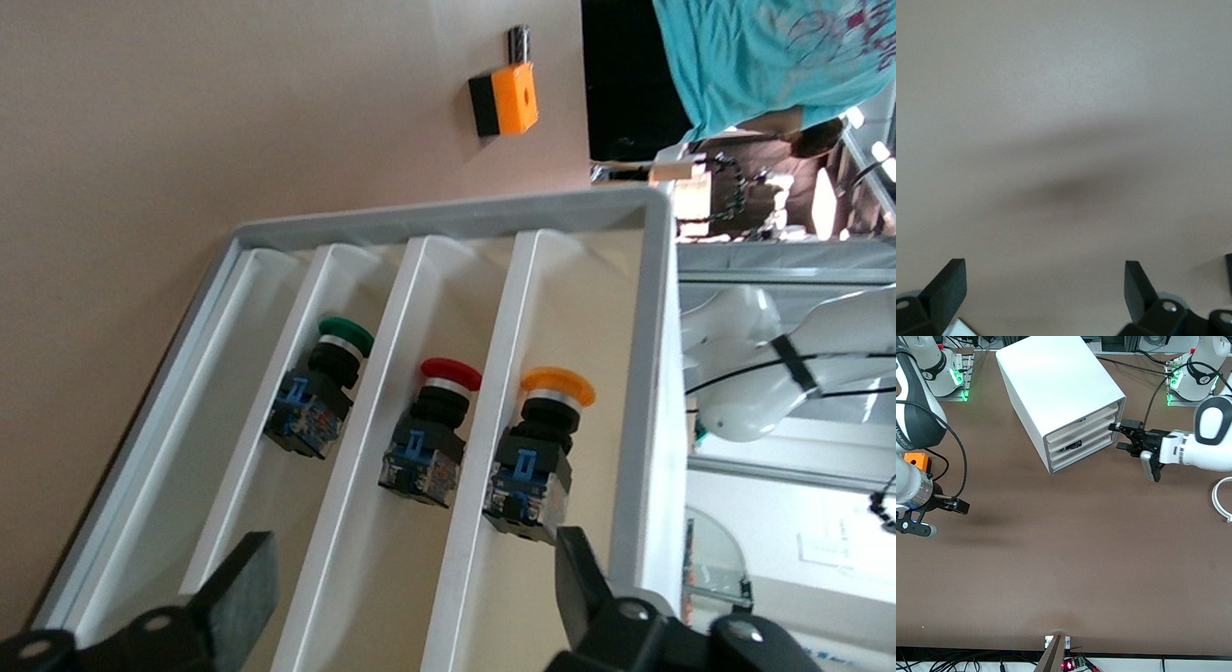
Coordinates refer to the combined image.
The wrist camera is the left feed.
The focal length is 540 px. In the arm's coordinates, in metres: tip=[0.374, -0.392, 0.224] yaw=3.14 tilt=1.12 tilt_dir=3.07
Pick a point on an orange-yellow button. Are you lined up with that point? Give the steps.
Orange-yellow button: at (559, 384)
Where the gripper would land, going straight down: (10, 446)
Gap right in the picture ≈ 0.115 m
Gap up in the picture ≈ 0.026 m
Picture right, in the arm's axes = (cos(yaw), sin(yaw)) = (cos(3.14), sin(3.14)) = (-1.000, 0.002)
Picture up, in the arm's axes = (-sin(yaw), cos(yaw)) = (-0.002, -1.000)
Move = gap right * picture right + gap up * picture up = 0.115 * (-1.000, 0.002) + 0.026 * (-0.002, -1.000) = (-0.115, -0.026) m
Goal = tip + move = (0.374, -0.392) + (-0.115, -0.026) = (0.259, -0.418) m
Distance to move = sqrt((-0.115)^2 + (-0.026)^2) = 0.118 m
Lined up (within 0.02 m)? 0.118 >= 0.02, so no
